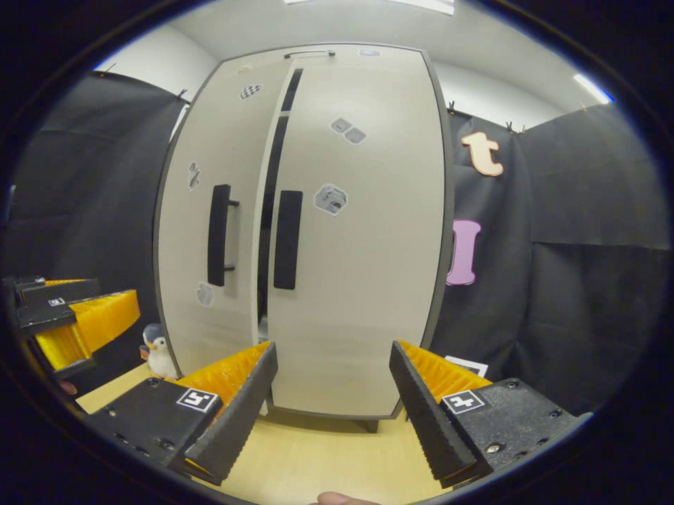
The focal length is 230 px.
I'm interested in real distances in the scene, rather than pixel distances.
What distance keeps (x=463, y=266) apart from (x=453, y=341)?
419 millimetres

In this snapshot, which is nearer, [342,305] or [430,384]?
[430,384]

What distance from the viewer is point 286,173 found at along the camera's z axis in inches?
12.03

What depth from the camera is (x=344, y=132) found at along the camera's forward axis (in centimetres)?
29.7

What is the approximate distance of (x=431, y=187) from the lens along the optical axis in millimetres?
303

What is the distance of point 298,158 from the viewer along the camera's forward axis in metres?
0.303

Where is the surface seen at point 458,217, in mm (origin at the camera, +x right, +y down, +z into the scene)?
(506, -170, 829)

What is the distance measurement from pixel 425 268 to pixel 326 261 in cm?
14.7

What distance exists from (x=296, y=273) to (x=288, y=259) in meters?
0.028

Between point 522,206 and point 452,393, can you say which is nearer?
point 452,393

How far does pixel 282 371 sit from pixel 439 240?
0.366 m

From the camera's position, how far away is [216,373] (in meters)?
0.091

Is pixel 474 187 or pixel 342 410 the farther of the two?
pixel 474 187

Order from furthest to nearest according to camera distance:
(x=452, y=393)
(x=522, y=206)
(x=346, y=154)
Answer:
(x=522, y=206) → (x=346, y=154) → (x=452, y=393)

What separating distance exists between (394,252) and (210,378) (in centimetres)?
28.3

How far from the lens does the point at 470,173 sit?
0.794 m

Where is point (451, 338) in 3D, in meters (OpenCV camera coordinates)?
(0.539, 0.455, 0.889)

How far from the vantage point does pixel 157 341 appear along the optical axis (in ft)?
1.519

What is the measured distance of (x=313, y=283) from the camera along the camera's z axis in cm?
32.1

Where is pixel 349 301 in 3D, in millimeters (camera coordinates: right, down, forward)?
(19, 82, 324)

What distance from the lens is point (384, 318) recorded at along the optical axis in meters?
0.327

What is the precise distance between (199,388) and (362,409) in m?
0.419

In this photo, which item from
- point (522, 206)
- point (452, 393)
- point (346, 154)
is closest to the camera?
point (452, 393)
